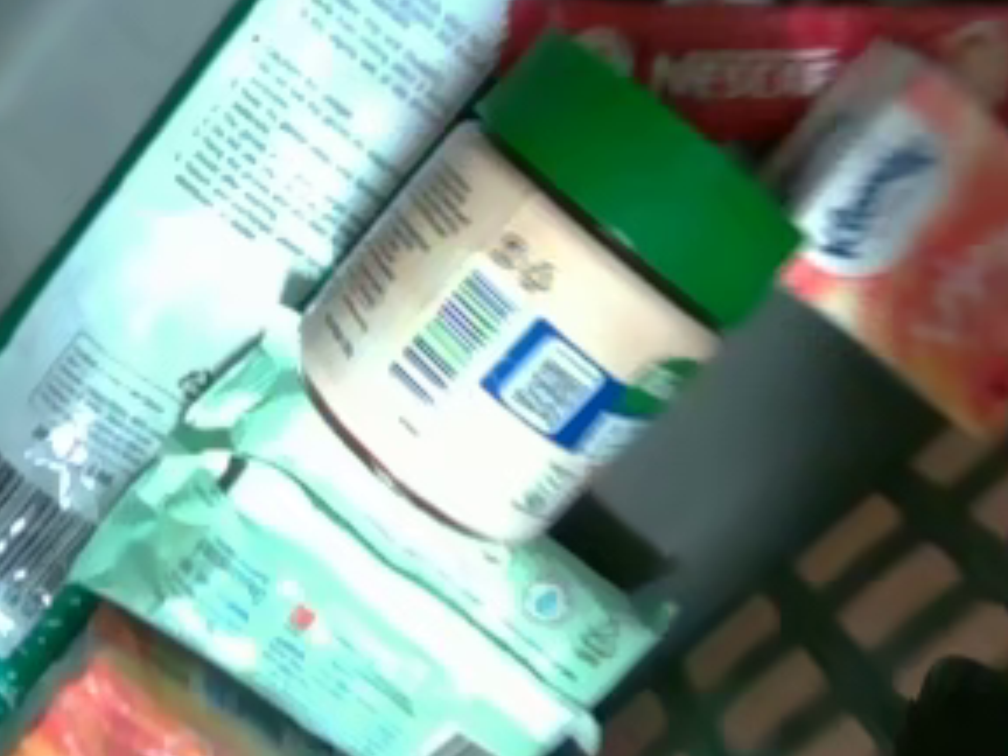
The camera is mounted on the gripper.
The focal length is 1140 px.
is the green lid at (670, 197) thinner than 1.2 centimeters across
No
